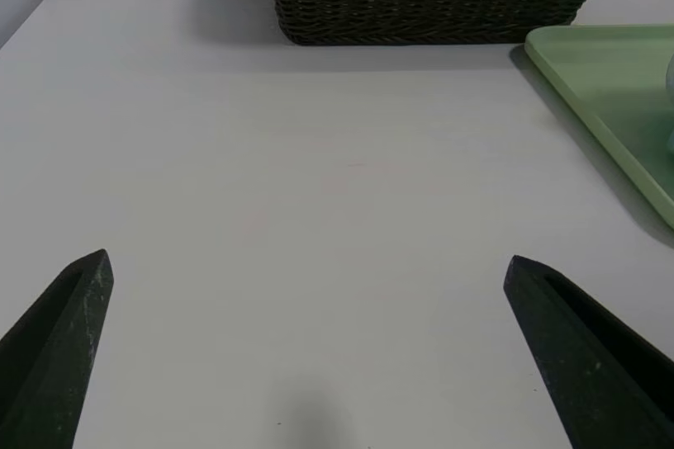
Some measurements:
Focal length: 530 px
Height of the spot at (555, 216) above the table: 0.0 cm
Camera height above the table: 17.3 cm
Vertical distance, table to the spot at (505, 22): 1.9 cm
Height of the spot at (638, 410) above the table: 10.2 cm
